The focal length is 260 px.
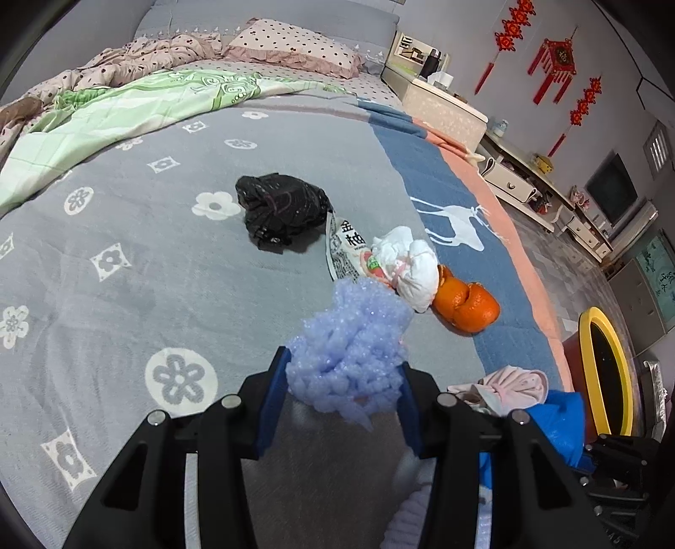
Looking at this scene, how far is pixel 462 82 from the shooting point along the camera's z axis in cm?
154.8

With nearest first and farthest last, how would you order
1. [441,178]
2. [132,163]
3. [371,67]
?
[132,163] → [441,178] → [371,67]

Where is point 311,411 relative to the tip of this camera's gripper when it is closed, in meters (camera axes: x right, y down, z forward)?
(-0.015, 0.036, 0.007)

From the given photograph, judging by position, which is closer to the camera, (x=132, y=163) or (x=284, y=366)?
(x=284, y=366)

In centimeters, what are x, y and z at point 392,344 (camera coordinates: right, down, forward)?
(2.1, 2.1, 9.5)

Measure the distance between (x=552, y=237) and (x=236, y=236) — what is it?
312.1 centimetres

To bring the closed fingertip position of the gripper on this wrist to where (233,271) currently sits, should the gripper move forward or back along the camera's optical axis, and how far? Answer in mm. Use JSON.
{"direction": "forward", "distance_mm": 55}

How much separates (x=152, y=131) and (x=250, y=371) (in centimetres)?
40.9

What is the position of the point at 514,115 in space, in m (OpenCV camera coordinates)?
(1.748, -1.703, 1.689)

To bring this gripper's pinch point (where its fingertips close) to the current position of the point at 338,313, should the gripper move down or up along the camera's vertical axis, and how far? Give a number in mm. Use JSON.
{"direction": "up", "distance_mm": 25}

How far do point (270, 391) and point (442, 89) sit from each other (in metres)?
1.562

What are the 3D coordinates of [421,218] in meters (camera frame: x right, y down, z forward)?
(0.098, -0.082, 0.287)

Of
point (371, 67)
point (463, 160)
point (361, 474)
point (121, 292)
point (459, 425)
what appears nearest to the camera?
point (459, 425)

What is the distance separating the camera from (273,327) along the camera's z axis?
6.61 inches

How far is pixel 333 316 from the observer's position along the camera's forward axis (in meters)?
0.099

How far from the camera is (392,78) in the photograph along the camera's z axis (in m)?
1.097

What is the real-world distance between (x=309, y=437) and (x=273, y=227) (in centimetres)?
14.7

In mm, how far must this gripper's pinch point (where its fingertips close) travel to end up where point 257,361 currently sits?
53

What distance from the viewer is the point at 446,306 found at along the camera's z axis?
19.5cm

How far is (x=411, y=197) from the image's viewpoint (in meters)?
0.309

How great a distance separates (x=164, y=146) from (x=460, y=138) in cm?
126.5

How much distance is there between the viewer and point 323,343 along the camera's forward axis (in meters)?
0.091

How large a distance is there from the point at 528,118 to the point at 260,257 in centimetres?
300.0

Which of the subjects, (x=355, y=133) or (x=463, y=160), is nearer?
(x=355, y=133)

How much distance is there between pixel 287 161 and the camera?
294mm

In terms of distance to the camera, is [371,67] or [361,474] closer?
[361,474]

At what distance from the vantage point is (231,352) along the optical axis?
0.147 meters
